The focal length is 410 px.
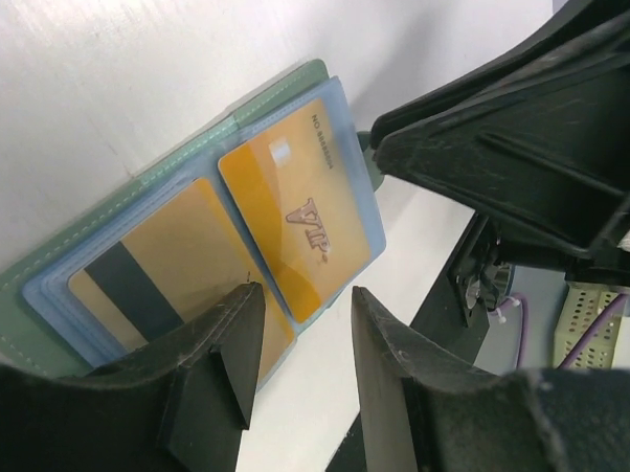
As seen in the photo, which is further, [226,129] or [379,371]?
[226,129]

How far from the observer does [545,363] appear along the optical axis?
66.5 cm

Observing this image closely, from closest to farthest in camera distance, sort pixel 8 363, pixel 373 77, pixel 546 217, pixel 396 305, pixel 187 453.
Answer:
pixel 187 453, pixel 8 363, pixel 546 217, pixel 373 77, pixel 396 305

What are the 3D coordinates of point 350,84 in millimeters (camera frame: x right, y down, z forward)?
(18, -76, 204)

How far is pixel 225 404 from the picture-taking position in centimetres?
9.3

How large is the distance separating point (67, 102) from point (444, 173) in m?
0.117

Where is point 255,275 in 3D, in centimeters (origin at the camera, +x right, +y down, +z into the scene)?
(-2.3, 1.6, 16.1)

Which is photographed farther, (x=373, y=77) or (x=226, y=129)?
(x=373, y=77)

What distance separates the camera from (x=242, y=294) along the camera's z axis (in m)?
0.125

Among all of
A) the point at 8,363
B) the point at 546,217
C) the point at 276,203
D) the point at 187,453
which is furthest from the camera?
the point at 276,203

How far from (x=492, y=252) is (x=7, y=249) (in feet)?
1.152

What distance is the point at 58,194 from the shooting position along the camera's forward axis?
11.4 centimetres

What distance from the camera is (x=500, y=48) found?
354mm

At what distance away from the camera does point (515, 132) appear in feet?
0.422

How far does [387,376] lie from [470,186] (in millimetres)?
92

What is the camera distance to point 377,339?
91 millimetres

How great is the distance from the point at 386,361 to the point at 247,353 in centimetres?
5.3

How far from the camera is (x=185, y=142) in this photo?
14.2 centimetres

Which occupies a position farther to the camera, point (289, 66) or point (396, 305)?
point (396, 305)

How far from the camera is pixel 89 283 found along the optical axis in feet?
0.379

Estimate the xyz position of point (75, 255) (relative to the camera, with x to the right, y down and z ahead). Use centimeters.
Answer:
(-6.8, 0.6, 11.4)

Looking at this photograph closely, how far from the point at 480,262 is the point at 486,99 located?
0.827 feet

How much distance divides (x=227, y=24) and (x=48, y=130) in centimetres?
7.4
